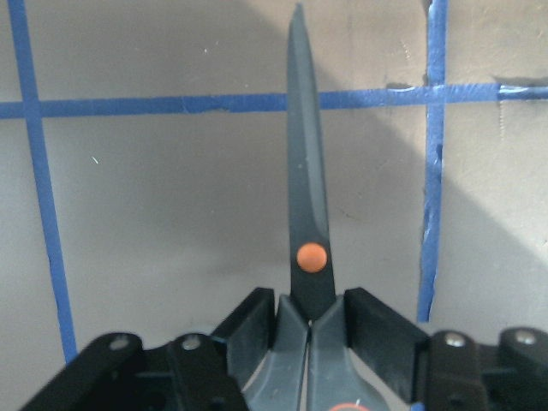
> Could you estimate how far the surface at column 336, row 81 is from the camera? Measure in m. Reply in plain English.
The camera is separated from the surface at column 336, row 81 by 0.230 m.
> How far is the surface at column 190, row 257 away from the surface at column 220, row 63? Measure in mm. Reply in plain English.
A straight line from the surface at column 190, row 257 to the surface at column 220, row 63 would be 120 mm long.
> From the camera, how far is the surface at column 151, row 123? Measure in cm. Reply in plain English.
Looking through the camera, the surface at column 151, row 123 is about 23.9 cm away.
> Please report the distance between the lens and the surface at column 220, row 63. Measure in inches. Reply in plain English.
The camera sees the surface at column 220, row 63 at a depth of 9.1 in.
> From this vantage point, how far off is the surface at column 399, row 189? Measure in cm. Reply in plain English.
The depth of the surface at column 399, row 189 is 24.3 cm.
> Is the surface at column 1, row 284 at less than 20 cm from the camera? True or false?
False
